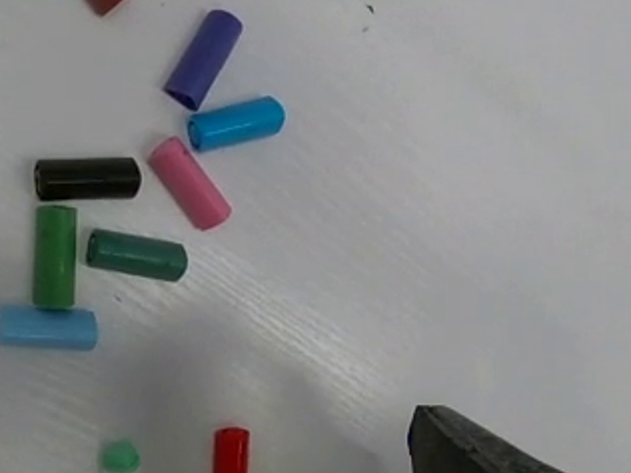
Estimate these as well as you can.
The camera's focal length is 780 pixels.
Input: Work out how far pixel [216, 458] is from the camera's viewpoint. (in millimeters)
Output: 265
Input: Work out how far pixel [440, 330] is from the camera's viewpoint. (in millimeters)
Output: 314
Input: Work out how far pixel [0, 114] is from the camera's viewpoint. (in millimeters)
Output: 225
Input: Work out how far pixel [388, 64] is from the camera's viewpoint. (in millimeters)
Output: 294
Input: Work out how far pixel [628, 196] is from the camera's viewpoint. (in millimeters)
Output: 362
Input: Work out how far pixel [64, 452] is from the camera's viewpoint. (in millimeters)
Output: 239
